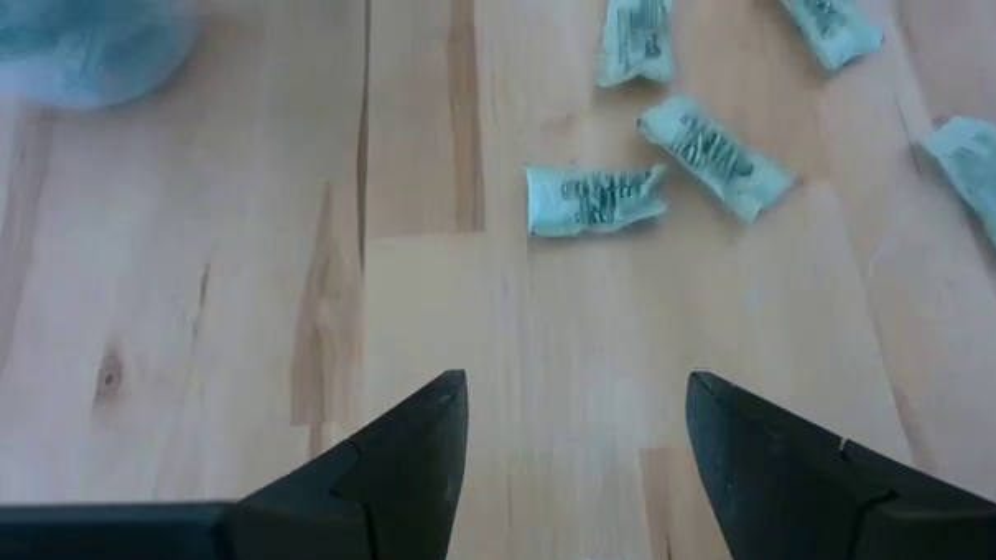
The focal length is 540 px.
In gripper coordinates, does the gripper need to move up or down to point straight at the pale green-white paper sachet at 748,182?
up
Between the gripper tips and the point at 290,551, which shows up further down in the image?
the point at 290,551
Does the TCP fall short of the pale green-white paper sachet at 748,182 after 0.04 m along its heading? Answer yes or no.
yes
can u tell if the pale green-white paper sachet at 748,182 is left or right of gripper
right
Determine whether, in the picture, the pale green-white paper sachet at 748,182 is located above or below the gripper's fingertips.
above
